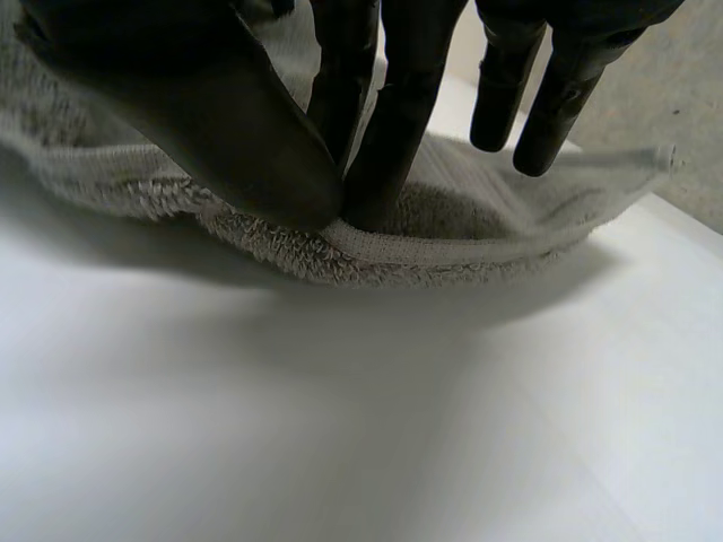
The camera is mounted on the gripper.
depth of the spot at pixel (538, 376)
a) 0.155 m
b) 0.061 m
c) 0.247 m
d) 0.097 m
a) 0.155 m
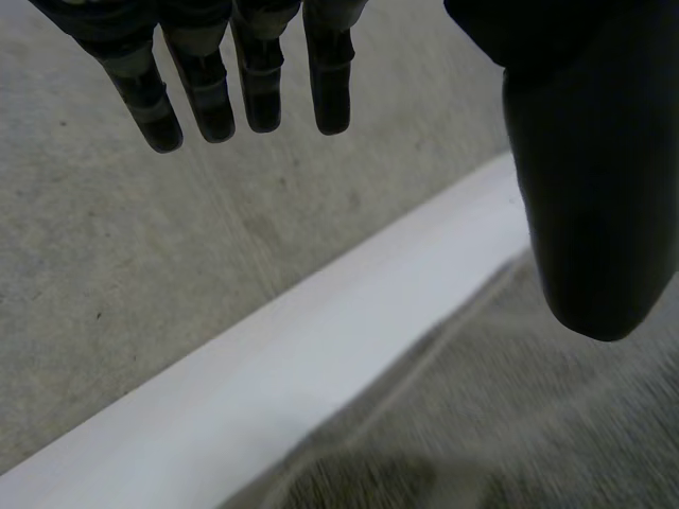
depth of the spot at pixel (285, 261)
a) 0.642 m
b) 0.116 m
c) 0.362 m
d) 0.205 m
a) 0.642 m
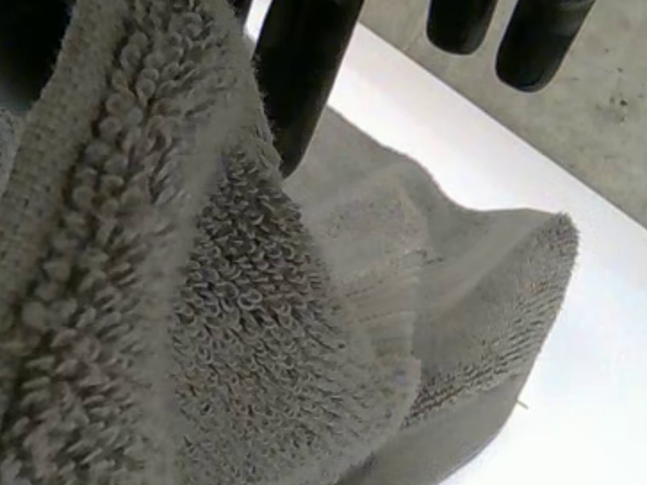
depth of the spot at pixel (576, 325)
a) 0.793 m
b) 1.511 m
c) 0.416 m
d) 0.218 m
c) 0.416 m
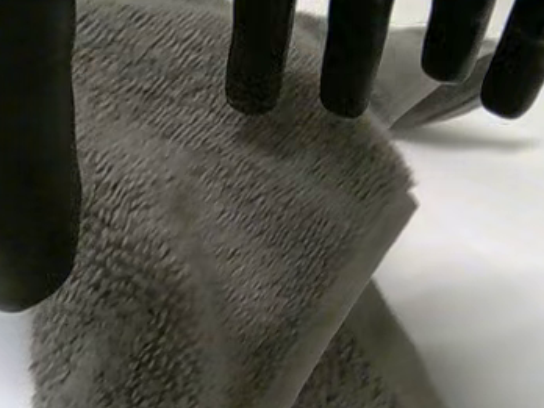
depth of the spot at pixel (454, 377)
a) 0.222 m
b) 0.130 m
a) 0.222 m
